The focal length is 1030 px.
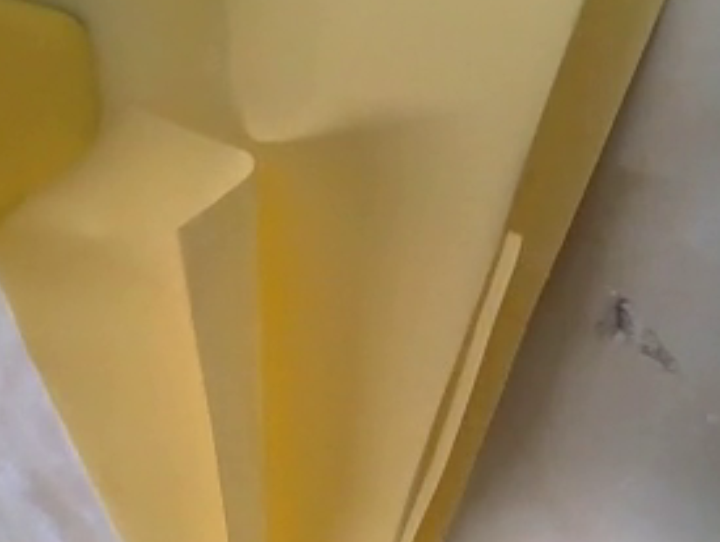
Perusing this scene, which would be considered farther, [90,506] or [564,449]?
[90,506]

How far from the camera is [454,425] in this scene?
4.80 inches

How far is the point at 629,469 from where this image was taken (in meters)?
0.128

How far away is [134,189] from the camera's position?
128mm

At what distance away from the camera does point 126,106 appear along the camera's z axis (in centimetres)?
12.8

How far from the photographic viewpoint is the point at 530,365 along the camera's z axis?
0.140 metres

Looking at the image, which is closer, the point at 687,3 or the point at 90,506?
the point at 687,3

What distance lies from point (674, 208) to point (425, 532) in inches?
1.98

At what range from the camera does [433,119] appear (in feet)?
0.399

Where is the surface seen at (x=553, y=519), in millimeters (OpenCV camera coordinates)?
(26, 33, 135)

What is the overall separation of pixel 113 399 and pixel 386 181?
0.046 m

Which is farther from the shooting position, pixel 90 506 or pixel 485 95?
pixel 90 506

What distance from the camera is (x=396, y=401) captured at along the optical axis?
12.3cm

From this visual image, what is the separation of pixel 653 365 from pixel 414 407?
0.099 ft

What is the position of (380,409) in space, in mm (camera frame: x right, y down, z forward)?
(2, 17, 124)

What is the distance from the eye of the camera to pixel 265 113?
0.421 feet

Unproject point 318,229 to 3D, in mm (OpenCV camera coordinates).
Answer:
(-5, -5, 127)

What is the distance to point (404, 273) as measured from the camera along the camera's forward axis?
0.123 meters

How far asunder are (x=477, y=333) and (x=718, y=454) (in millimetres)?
32

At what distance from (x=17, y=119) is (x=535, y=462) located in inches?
3.08

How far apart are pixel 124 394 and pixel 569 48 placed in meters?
0.070
